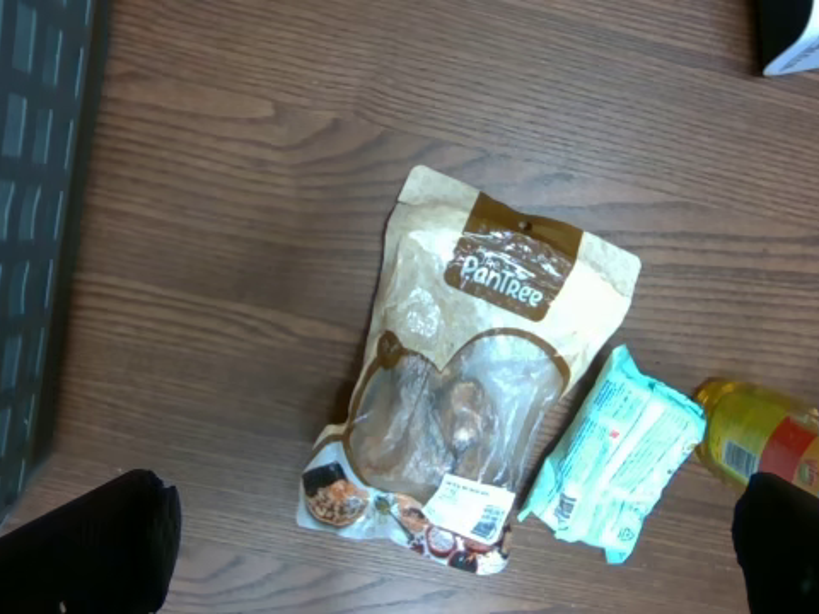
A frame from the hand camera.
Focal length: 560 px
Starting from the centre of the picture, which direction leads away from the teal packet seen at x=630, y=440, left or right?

left

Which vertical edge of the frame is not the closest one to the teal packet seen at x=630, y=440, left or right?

left

